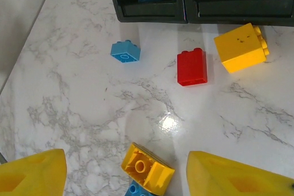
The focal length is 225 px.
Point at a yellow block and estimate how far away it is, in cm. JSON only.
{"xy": [240, 48], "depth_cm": 22.1}
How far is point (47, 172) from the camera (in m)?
0.074
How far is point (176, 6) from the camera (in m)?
0.273
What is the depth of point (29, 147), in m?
0.430
